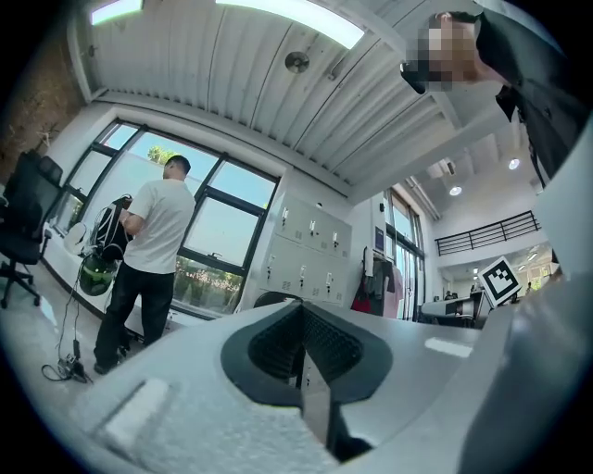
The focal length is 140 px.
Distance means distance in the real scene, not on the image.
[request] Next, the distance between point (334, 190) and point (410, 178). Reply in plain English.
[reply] It comes to 3.94 m.
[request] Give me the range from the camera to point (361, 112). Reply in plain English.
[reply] It's roughly 1.24 m from the lens.
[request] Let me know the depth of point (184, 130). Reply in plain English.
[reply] It's 1.43 m away.
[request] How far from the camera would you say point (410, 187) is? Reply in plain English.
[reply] Looks like 4.34 m.
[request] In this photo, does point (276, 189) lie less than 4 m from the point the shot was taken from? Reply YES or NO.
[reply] YES
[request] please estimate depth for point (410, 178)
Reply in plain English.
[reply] I'd say 3.98 m.
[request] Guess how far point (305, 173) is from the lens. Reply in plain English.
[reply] Approximately 2.11 m.
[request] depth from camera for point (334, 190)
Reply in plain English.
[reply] Somewhere near 2.31 m.
